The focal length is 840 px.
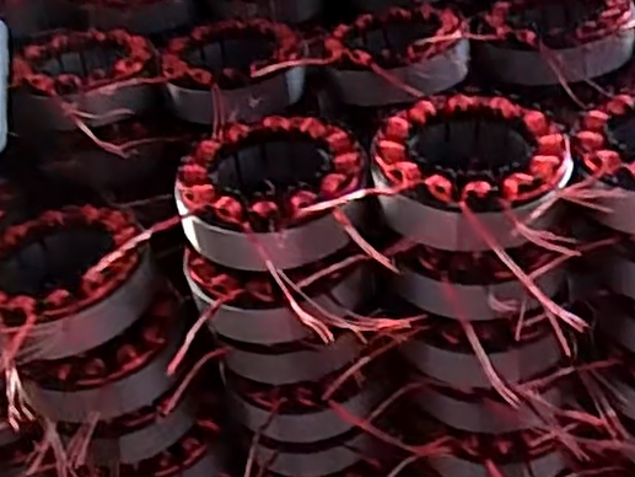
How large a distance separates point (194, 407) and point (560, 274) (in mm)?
209

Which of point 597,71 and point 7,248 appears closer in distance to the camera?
point 7,248

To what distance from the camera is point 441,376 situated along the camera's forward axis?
0.403 metres

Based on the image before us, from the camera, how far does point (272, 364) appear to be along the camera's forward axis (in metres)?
0.413

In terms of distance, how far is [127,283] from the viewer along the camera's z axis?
1.288 feet

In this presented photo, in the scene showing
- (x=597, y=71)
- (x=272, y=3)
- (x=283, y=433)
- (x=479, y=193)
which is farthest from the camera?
(x=272, y=3)

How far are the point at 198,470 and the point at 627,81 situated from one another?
32.5 cm

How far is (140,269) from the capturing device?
399 millimetres

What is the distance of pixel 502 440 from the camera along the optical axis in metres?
0.428

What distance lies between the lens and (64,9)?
576mm

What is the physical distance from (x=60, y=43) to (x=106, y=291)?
211mm

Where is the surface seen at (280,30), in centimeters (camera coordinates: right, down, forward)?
(-2.2, -12.3, 49.8)

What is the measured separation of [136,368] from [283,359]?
0.070 m

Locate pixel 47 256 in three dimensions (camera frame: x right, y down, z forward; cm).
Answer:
(-13.8, 0.9, 42.9)

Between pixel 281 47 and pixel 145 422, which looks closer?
pixel 145 422

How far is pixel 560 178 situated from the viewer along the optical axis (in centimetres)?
35.7

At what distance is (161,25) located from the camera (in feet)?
1.951

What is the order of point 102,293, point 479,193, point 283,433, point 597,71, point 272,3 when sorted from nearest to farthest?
point 479,193, point 102,293, point 283,433, point 597,71, point 272,3

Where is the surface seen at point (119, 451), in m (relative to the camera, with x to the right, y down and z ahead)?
(-0.097, 0.105, 0.414)

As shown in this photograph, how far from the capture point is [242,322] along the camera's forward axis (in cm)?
37.7

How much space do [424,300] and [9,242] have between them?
209mm

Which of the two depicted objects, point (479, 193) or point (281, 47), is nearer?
point (479, 193)

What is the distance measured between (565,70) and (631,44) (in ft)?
0.176
